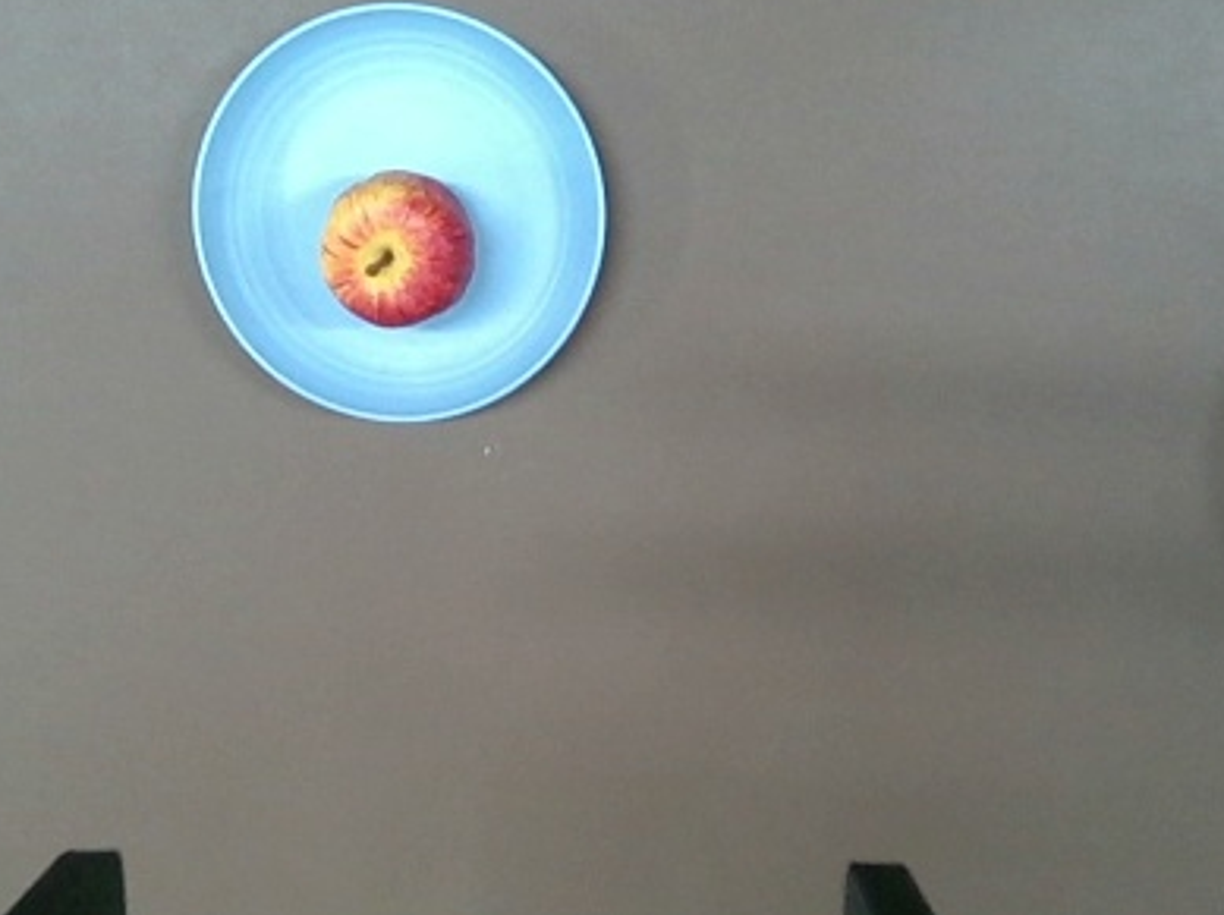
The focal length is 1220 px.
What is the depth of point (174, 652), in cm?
66.4
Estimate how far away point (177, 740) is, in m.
0.675
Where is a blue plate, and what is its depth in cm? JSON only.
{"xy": [369, 89], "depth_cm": 58.9}
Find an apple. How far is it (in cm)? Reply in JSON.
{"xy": [398, 237], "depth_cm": 55.3}
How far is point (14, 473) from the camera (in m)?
0.641
